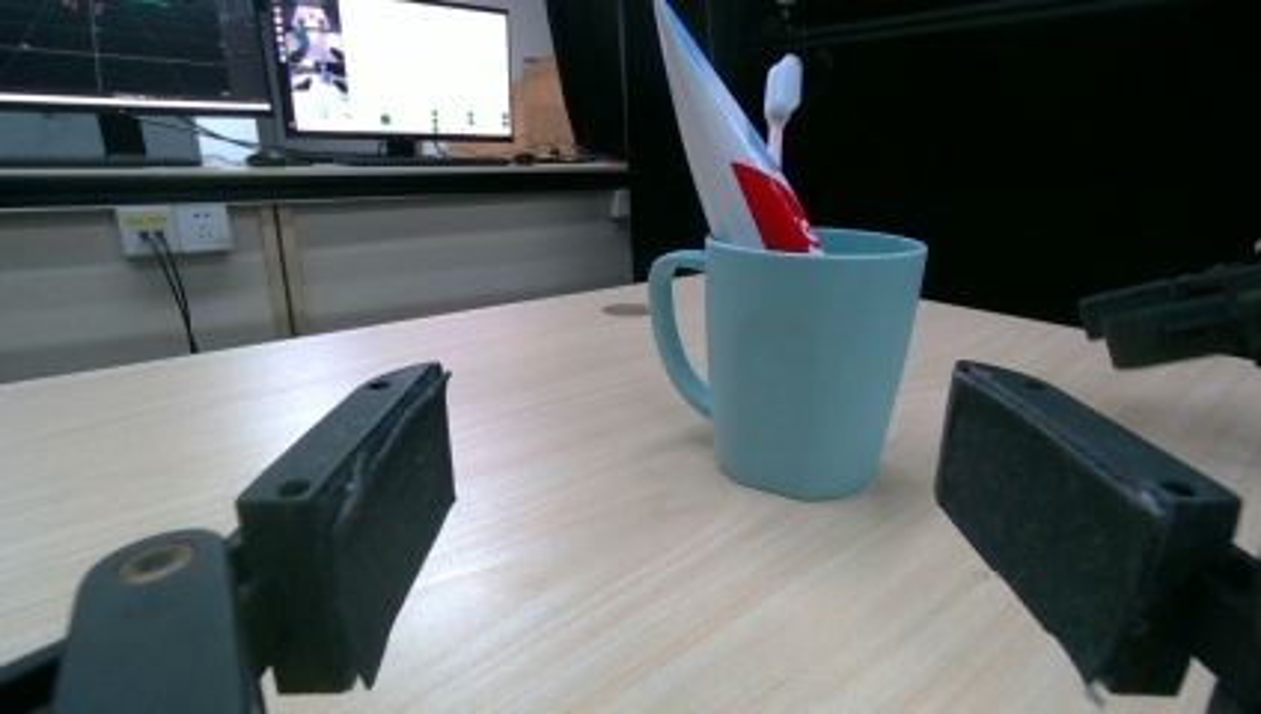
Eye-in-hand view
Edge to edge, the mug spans 3.9 inches.
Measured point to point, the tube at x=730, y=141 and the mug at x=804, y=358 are 3.6 inches apart.
